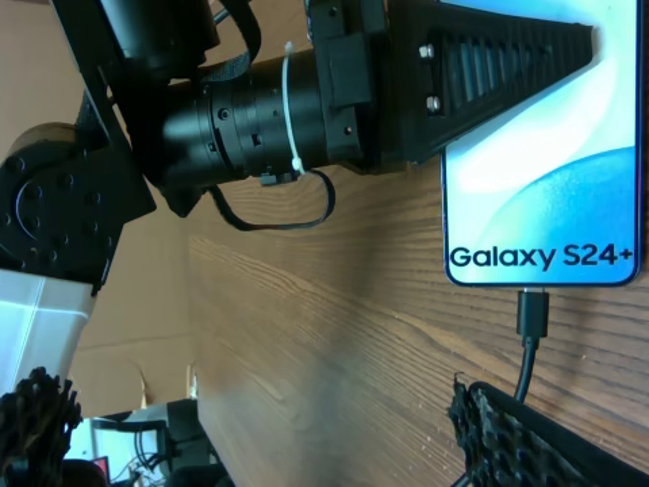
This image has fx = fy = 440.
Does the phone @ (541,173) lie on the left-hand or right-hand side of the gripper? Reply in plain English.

With respect to the fingers, the phone @ (541,173) is located on the right.

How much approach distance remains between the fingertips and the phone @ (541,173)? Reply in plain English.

In the gripper's forward direction, the gap from the tips to the phone @ (541,173) measures 0.115 meters.

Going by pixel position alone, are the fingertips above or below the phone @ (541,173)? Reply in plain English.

The fingertips appear below the phone @ (541,173) in the picture.

